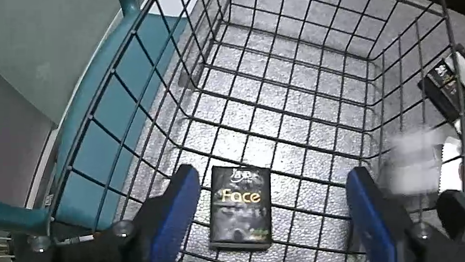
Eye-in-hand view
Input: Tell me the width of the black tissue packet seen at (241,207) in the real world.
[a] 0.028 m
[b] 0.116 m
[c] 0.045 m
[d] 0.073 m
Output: [c] 0.045 m
